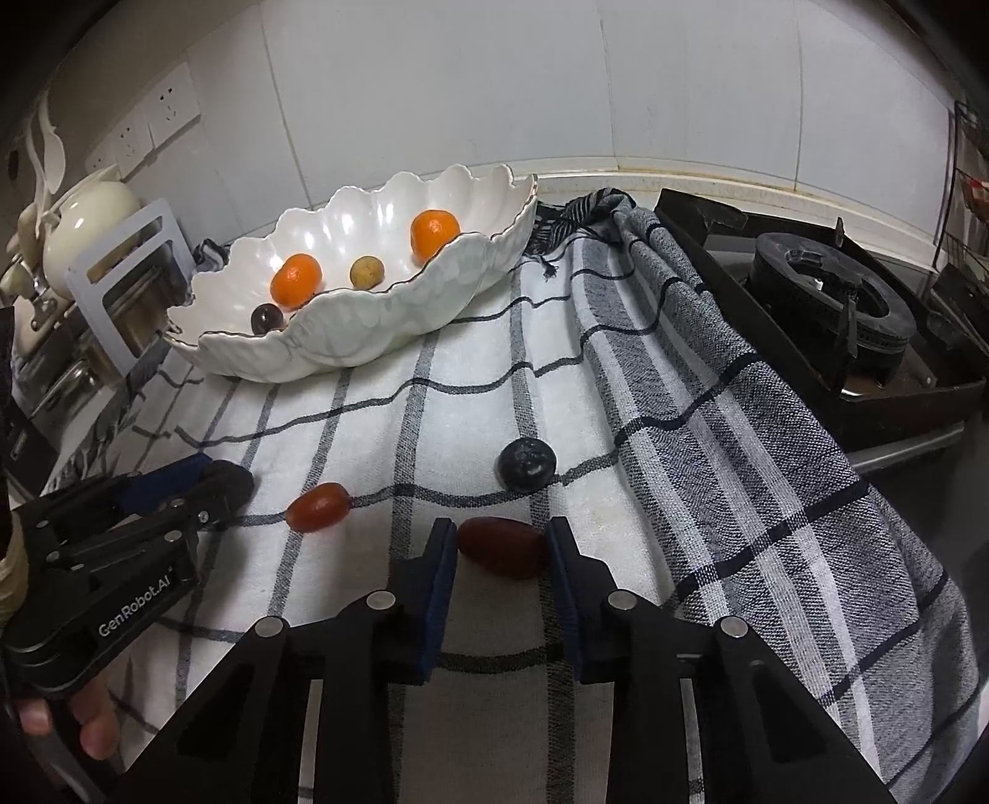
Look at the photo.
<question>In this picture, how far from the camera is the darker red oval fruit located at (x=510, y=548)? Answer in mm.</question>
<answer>Roughly 117 mm.</answer>
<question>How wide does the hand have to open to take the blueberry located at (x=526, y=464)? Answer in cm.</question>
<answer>Roughly 2.2 cm.</answer>
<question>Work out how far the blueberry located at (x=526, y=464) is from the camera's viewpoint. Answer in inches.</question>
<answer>Roughly 5.6 in.</answer>
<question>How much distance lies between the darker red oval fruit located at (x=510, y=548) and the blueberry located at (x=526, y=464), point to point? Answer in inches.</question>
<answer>Roughly 1.4 in.</answer>
